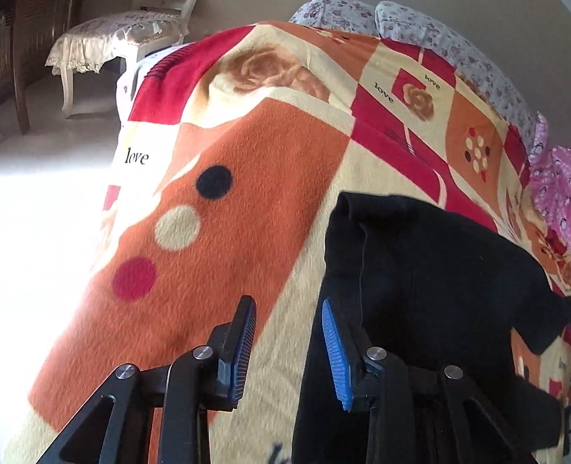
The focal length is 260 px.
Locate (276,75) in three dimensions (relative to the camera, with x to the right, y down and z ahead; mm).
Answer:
(-15, -262, 382)

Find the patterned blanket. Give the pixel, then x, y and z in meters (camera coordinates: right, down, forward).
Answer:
[274,169], at (-0.009, -0.055, 0.222)

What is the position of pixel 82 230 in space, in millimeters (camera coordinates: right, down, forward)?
(-649, -13, 651)

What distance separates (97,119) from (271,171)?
3.854ft

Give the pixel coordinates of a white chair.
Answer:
[130, 29]

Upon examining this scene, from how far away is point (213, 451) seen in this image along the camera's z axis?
10.1 cm

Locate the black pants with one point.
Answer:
(430, 283)

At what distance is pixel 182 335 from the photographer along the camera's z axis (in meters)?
0.135

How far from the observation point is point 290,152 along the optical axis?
232 millimetres

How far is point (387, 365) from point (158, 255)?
0.488 ft

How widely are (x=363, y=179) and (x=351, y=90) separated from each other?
27.3 centimetres

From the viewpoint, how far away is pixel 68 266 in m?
0.575

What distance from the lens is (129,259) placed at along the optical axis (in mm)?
149

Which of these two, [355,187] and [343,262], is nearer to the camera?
[343,262]

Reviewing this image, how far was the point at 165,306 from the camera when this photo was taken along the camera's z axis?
0.142 metres

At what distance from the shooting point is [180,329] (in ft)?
0.449

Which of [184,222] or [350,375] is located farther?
[184,222]

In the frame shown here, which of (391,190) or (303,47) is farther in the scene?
(303,47)

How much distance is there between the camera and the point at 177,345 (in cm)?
13.1

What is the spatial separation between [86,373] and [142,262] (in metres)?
0.081
